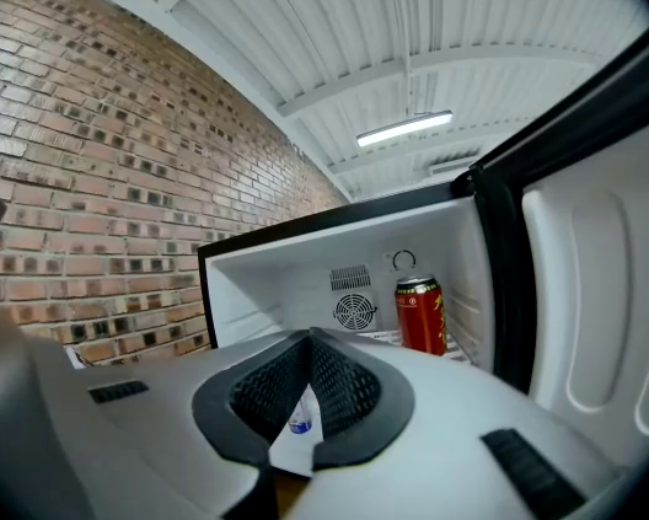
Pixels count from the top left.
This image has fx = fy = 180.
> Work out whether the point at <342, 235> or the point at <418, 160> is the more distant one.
the point at <418, 160>
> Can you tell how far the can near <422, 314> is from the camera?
22 centimetres
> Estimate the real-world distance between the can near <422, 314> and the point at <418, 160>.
349 centimetres
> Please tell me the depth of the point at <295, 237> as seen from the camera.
22 centimetres
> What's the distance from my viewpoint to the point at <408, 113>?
159 centimetres
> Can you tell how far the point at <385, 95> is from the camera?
147 centimetres
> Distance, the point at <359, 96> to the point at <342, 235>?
210 centimetres
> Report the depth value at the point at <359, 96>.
148 centimetres
